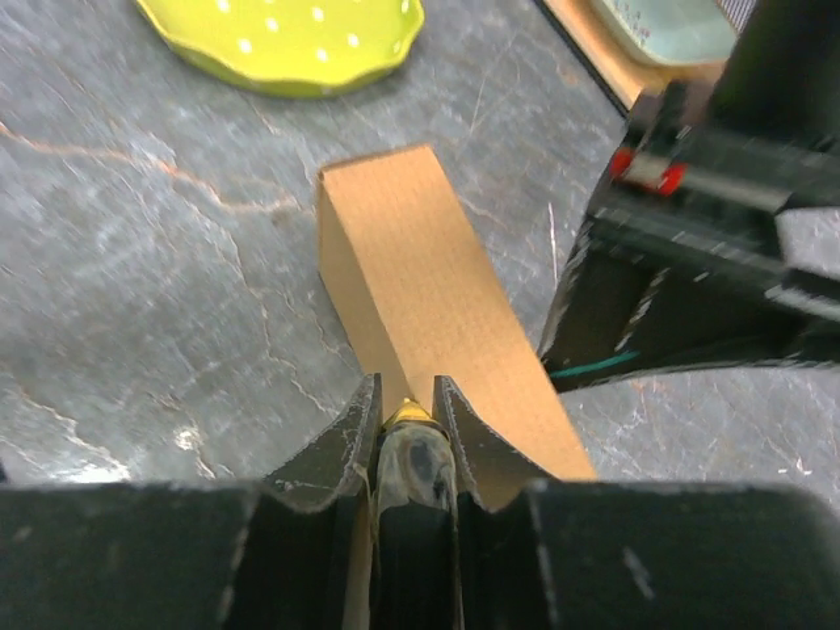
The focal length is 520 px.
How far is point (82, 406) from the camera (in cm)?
22.3
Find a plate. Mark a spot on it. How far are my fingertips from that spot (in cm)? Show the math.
Where the fingertips would meet: at (411, 388), depth: about 14.9 cm
Plate: at (269, 46), depth: about 32.2 cm
Forward = object depth - fingertip depth = 32.2 - 14.9 = 17.3 cm
Right of the fingertips: about -9.2 cm
Down from the fingertips: about -19.1 cm
Total distance = sqrt(forward^2 + right^2 + down^2) = sqrt(17.3^2 + (-9.2)^2 + (-19.1)^2) = 27.4 cm
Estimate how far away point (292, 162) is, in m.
0.30
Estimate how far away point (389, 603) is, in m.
0.07
